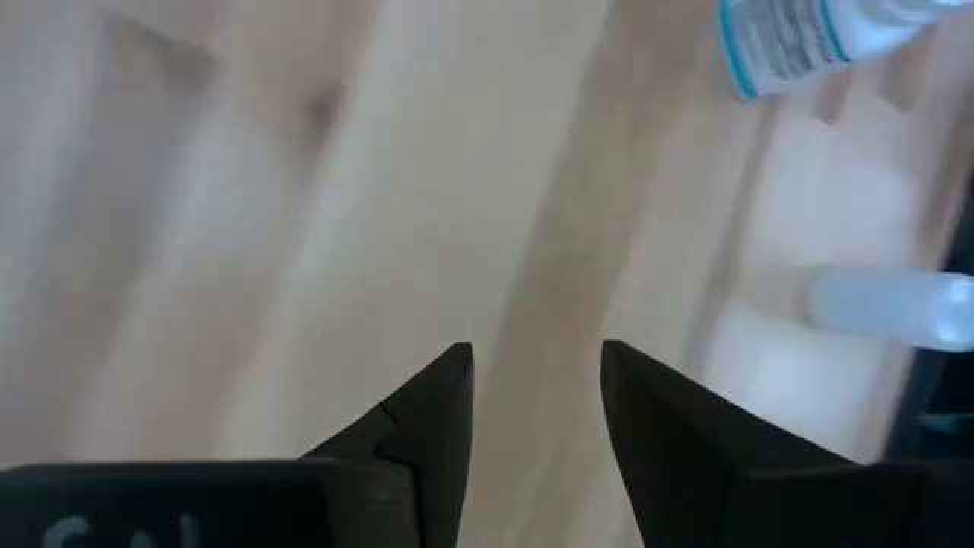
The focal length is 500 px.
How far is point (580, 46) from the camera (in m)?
0.211
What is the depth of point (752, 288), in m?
0.241
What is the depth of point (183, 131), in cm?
17.5
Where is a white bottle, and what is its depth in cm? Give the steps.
Position in the image: (901, 306)
Opposite edges: (890, 340), (893, 273)
Apparent size = √((893 - 890)² + (340 - 273)²) = 67 px
Physical size ≈ 2.9 cm
Distance from the camera = focal length × physical size / apparent size = 500 × 2.9 / 67 = 21.6 cm
